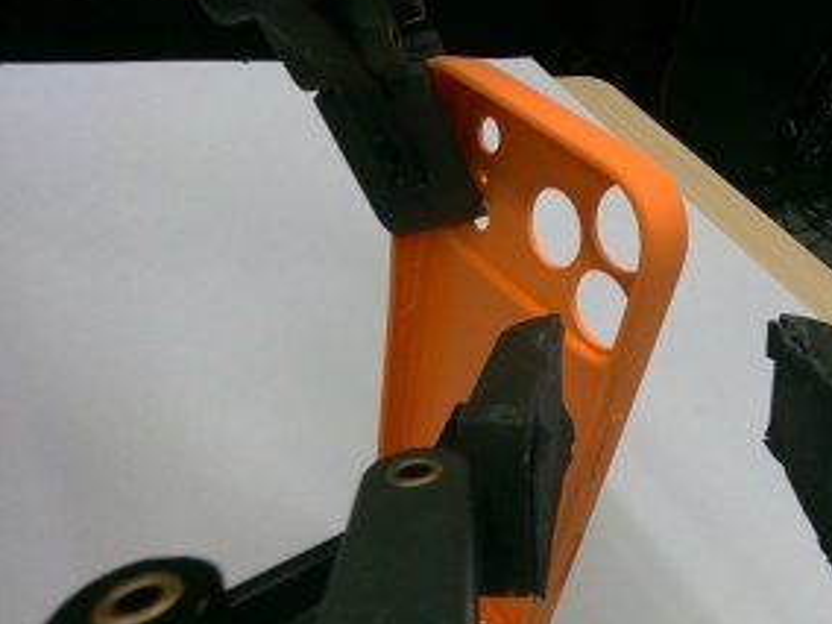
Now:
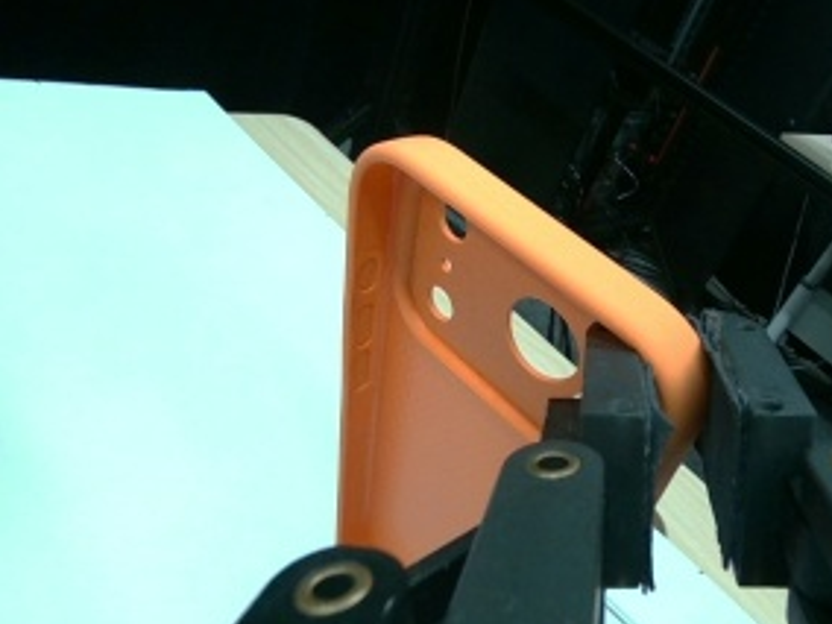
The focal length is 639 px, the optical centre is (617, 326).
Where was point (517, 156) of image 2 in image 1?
[733, 105]
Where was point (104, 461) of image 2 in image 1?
hidden
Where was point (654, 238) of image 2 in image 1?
out of view
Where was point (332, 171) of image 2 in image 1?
[648, 135]
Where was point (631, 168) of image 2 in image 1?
out of view
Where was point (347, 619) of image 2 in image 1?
on the gripper
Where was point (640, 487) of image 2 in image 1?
on the gripper
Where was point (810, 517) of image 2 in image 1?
on the gripper
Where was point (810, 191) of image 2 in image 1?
out of view
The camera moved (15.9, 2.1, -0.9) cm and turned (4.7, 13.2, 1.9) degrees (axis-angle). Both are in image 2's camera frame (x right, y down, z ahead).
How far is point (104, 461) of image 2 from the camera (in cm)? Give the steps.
Match in image 1: hidden, so can't triangulate
Depth ≈ 29.6 cm
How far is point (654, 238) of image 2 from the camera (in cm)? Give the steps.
Match in image 1: out of view, so can't triangulate
Depth ≈ 208.7 cm
